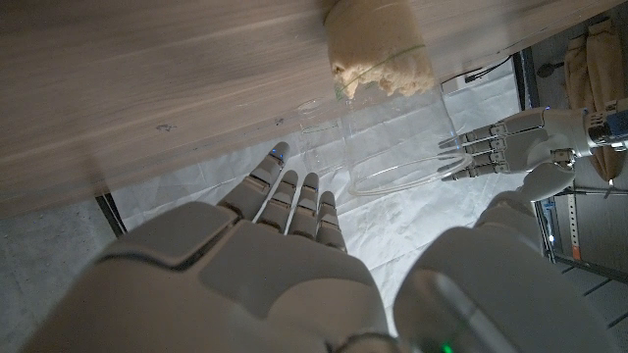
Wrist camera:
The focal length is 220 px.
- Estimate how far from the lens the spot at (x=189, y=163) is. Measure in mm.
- 655 mm
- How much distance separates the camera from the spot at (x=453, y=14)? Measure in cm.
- 23.8 cm
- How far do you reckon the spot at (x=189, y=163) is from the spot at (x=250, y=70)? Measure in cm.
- 55.8 cm
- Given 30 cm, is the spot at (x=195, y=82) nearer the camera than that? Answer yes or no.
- yes
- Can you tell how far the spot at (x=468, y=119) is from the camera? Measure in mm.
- 900 mm
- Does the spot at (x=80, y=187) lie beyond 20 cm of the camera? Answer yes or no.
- yes
